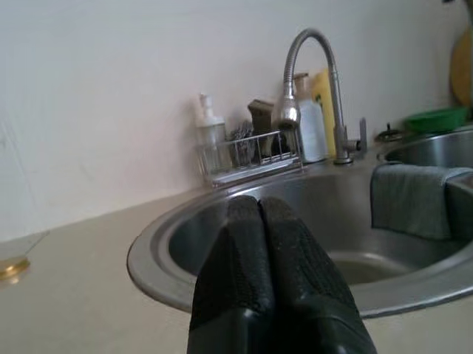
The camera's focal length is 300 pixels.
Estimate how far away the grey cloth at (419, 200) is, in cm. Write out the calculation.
Actual size ≈ 10.1 cm
Edges: (418, 235), (422, 166)
Apparent size = √((422 - 418)² + (235 - 166)²) = 69 px
Depth = focal length × actual size / apparent size = 300 × 10.1 / 69 = 43.9 cm
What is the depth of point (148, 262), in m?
0.318
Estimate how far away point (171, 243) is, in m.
0.388
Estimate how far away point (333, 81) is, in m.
0.579
